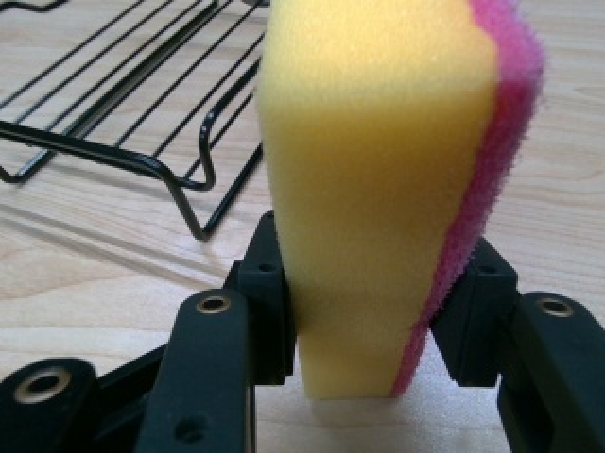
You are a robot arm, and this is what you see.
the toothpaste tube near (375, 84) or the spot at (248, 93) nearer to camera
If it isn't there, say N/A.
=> N/A
